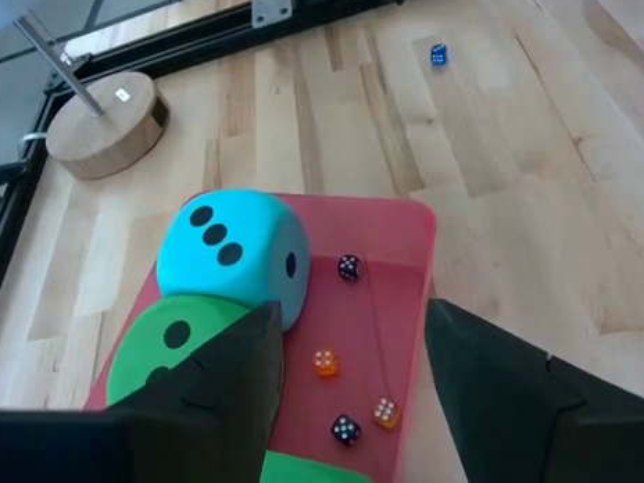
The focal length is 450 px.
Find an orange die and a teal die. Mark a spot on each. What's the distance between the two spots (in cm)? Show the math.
Orange die: at (326, 358), depth ≈ 29.9 cm
Teal die: at (233, 256), depth ≈ 27.4 cm
Offset in the image plane ≈ 9.0 cm
Depth offset = 29.9 - 27.4 = 2.5 cm
Straight-line distance = √(offset in the image plane² + depth offset²) = √(9.0² + 2.5²) = 9.3 cm
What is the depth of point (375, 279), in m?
0.33
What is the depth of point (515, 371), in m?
0.07
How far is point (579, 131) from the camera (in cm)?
35.5
